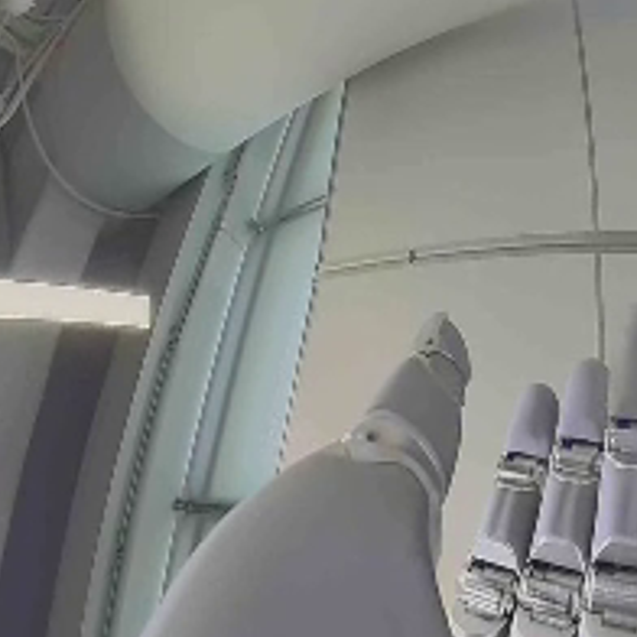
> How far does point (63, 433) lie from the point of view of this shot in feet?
6.0 feet
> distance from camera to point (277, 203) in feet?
7.9 feet
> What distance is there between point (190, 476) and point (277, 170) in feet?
4.6 feet
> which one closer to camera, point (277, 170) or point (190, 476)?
point (190, 476)
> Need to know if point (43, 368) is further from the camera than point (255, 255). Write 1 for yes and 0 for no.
0
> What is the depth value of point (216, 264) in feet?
7.4 feet
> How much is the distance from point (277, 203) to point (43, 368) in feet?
4.3 feet
